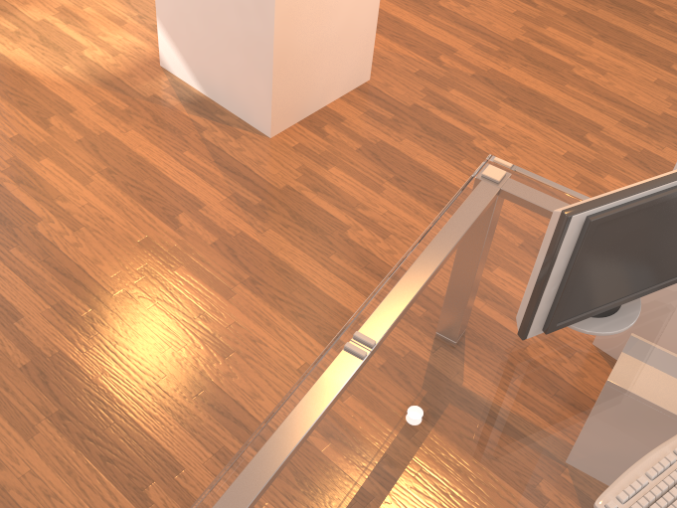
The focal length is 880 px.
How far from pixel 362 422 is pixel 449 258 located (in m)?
0.54

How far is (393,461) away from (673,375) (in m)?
0.69

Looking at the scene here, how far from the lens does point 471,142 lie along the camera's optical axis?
373cm

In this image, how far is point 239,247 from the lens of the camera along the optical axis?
126 inches

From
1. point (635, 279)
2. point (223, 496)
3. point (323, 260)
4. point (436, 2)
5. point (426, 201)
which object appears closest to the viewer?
point (223, 496)

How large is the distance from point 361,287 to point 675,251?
1312mm

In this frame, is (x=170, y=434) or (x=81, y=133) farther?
(x=81, y=133)

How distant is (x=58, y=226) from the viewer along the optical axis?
3.19 metres

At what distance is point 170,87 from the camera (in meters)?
3.83

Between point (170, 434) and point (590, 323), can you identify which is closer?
point (590, 323)

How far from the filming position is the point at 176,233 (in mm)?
3213

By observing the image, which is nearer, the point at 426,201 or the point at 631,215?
the point at 631,215

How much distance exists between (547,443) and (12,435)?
1586 millimetres

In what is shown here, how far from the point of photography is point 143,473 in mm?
2518

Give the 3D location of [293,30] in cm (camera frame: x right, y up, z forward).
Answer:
(-17, 85, 337)

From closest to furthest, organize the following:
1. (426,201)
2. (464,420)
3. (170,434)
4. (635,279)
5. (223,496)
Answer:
1. (223,496)
2. (464,420)
3. (635,279)
4. (170,434)
5. (426,201)

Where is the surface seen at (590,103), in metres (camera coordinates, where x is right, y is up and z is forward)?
(1.13, 0.67, 4.00)

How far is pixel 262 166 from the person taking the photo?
351cm

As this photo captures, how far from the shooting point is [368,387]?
1.88 meters

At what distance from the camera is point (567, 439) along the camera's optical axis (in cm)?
183

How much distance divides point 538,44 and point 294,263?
1935 millimetres

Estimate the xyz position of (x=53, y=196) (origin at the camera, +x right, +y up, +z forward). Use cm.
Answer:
(-107, 22, 329)

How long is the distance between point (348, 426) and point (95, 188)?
1.91 meters
